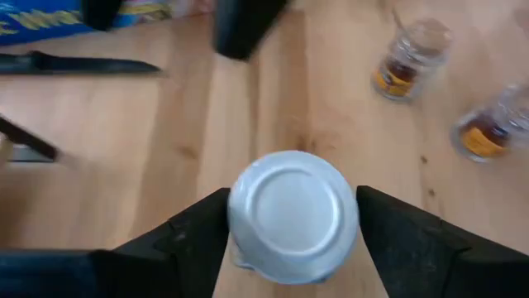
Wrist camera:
When the jar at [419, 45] is pulled away from the white lid, which side of the jar goes last, right or left?
Answer: left
If this photo were flipped left-to-right, would the white lid be to the right or left of the jar?
Answer: right
Would the jar need a longer hook than the white lid to pull it in to the camera?
Answer: yes
In a depth map where nearer surfaces are rendered brighter, which of the white lid or the jar would appear darker?
Answer: the jar
